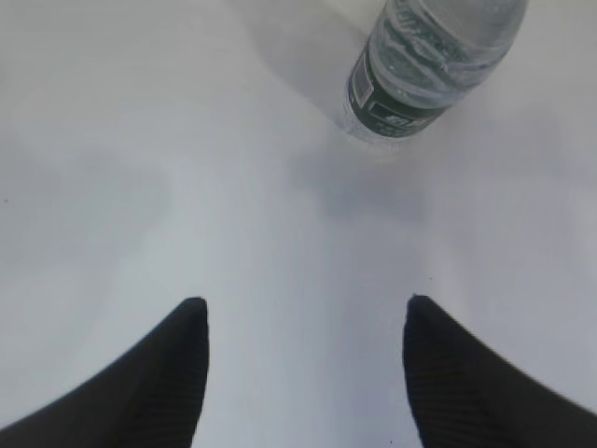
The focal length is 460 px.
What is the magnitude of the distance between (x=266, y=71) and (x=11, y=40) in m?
0.156

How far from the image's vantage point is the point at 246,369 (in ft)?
0.899

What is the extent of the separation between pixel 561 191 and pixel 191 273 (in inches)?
9.63

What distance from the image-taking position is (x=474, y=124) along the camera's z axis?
30.5 cm

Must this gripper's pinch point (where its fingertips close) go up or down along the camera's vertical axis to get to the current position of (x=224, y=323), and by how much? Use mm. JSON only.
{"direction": "down", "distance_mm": 37}

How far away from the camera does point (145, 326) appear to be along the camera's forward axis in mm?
271

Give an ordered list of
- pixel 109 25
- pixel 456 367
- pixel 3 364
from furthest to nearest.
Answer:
pixel 109 25 > pixel 3 364 > pixel 456 367

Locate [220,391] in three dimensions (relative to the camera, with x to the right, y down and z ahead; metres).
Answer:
(-0.046, 0.107, 0.271)

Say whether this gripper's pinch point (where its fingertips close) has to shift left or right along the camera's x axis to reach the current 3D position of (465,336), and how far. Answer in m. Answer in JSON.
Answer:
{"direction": "right", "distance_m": 0.032}

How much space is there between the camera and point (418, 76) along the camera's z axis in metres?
0.201

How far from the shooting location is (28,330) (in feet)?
0.870

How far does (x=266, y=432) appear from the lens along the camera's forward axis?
10.67 inches

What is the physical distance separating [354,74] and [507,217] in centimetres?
14.0

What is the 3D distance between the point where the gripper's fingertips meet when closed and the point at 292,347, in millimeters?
166

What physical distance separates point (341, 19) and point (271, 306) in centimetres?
19.2

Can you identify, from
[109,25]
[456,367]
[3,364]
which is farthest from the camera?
[109,25]

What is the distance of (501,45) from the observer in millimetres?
184

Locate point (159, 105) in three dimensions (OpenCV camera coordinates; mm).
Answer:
(-86, -64, 287)

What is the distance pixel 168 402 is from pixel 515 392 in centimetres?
6.2

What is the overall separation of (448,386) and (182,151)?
23.0 cm

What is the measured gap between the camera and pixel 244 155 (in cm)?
28.8

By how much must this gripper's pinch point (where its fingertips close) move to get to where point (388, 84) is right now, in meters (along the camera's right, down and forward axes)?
(0.040, -0.090, 0.095)

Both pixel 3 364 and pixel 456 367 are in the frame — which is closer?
pixel 456 367

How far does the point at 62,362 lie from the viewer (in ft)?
0.869

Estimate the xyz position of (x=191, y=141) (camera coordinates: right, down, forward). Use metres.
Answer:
(-0.066, -0.042, 0.286)

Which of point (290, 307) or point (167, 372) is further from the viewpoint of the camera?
point (290, 307)
